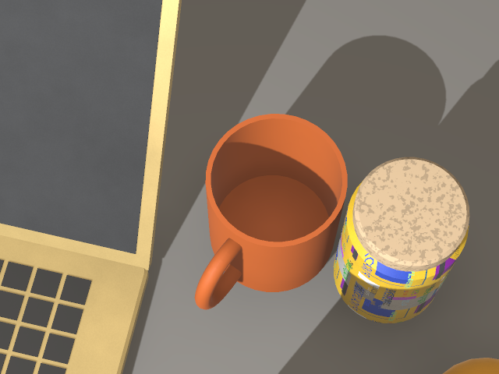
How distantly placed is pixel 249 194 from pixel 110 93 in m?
0.14

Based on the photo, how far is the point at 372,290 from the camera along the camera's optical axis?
2.289 ft

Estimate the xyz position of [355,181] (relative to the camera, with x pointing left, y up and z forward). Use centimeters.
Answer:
(-7.0, 0.3, 79.5)

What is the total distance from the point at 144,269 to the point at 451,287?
19.5 cm

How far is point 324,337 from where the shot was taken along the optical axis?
0.76m

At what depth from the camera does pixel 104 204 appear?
2.411 feet

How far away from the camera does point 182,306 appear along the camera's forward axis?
0.77m

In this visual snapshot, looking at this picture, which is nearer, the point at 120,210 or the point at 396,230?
the point at 396,230

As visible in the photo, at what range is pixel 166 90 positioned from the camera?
681mm

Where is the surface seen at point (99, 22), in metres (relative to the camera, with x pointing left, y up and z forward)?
(0.082, 0.090, 0.663)

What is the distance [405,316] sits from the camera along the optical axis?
74.5cm

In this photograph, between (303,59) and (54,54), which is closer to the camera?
(54,54)

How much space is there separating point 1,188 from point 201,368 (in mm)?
166

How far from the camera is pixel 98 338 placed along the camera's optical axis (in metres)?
0.74

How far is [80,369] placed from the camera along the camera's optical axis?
0.74m

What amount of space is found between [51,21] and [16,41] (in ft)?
0.09
